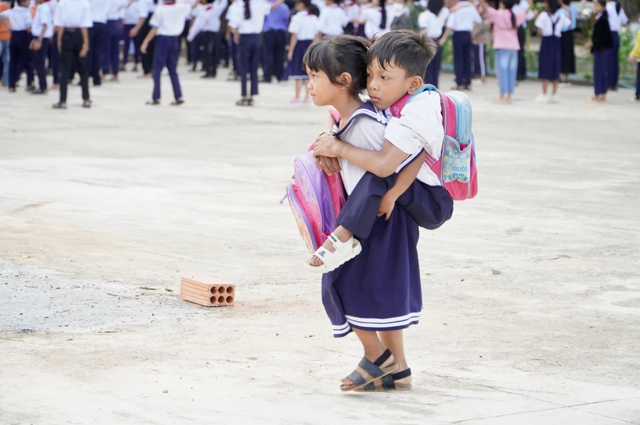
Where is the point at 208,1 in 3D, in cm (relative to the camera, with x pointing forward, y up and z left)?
(4129, 491, 258)

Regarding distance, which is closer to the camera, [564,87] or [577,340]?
[577,340]

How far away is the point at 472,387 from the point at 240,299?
9.42 feet

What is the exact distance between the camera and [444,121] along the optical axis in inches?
267

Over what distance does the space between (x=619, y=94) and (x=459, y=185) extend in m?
30.4

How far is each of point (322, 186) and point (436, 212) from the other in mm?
456

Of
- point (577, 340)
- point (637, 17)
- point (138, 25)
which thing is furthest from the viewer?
point (637, 17)

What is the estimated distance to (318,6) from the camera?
41085 millimetres

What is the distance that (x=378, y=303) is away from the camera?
682 cm

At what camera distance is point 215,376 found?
716cm

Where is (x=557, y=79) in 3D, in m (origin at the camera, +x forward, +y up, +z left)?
(32.34, 2.42, -4.31)

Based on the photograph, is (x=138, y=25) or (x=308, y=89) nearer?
(x=308, y=89)

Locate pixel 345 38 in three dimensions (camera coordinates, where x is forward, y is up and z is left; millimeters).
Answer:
(6893, 676, -98)

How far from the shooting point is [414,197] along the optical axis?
6.79 meters

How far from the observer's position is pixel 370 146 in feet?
22.0

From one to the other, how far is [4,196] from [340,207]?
8242 millimetres

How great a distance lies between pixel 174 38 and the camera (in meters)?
28.3

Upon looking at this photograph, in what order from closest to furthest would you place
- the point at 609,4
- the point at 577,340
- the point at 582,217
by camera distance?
the point at 577,340 → the point at 582,217 → the point at 609,4

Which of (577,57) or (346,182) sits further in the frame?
(577,57)

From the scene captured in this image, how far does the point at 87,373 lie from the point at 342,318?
3.44ft

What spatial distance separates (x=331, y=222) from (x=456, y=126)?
602mm

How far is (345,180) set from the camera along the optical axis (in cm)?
686

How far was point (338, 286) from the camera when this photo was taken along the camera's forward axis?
22.7ft
